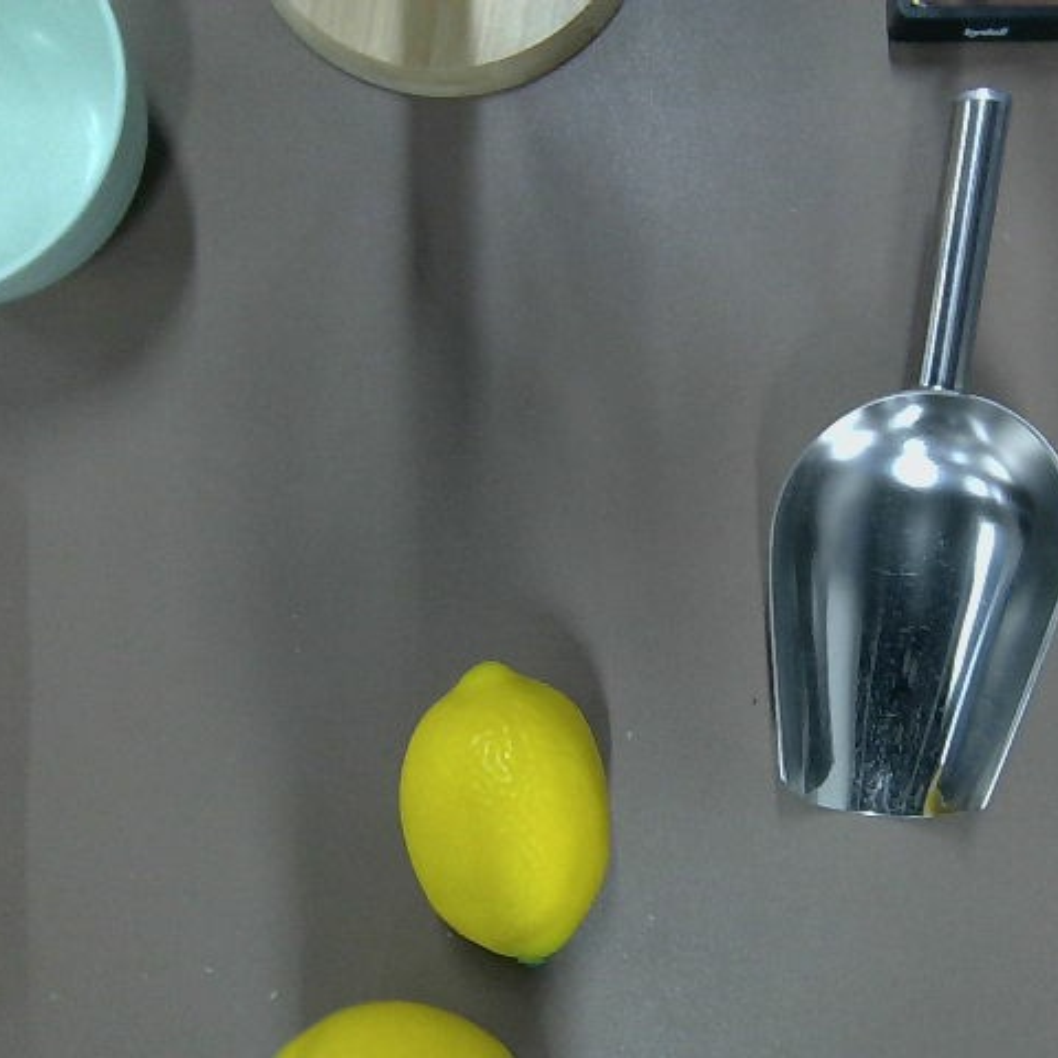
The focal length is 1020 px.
Could a parallel gripper set to 10 centimetres close around the lemon?
a. No b. Yes
b

Please give distance of the lemon at pixel (505, 814) from the metal scoop at pixel (924, 620).
a. 21.9 centimetres b. 32.8 centimetres c. 14.6 centimetres d. 49.1 centimetres
c

